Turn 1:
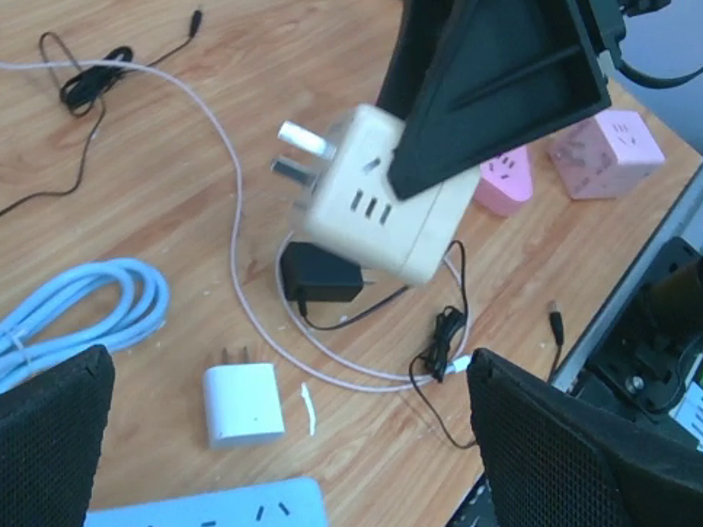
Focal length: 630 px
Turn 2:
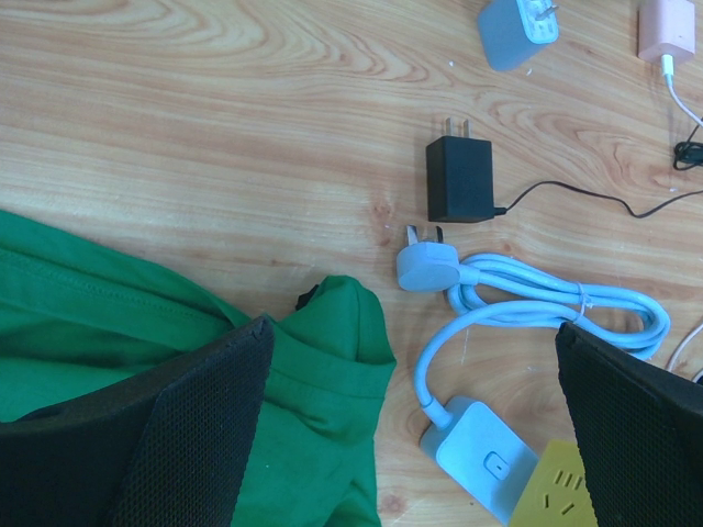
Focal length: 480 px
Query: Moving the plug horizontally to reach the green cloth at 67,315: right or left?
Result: left
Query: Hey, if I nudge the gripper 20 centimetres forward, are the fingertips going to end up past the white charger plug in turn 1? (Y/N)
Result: Y.
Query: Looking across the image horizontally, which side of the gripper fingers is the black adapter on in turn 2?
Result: right
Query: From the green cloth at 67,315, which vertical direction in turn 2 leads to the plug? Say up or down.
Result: up
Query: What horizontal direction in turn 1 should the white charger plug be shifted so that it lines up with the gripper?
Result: right
